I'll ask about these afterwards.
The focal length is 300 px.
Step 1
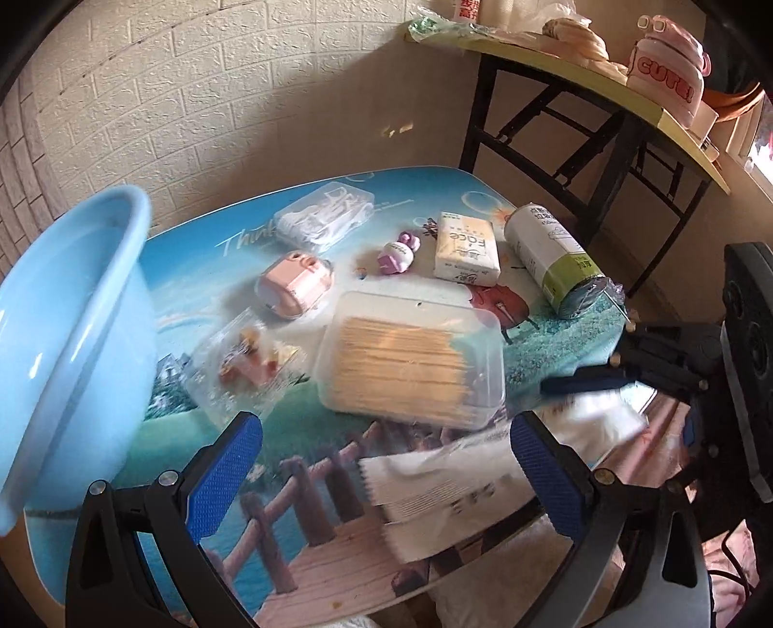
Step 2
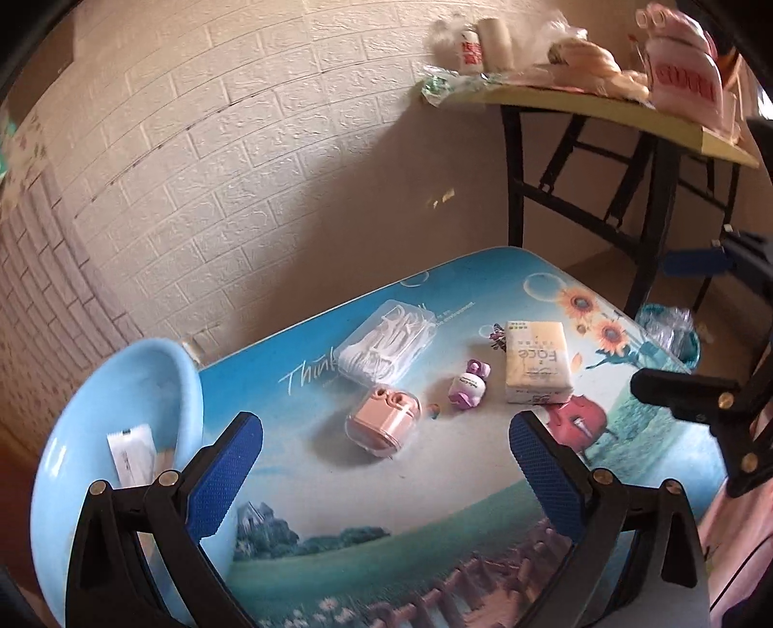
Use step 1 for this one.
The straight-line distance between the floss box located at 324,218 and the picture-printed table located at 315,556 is 23.0 centimeters.
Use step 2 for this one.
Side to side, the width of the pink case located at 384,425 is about 3.8 centimeters.
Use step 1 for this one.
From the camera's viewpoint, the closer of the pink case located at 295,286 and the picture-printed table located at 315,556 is the picture-printed table.
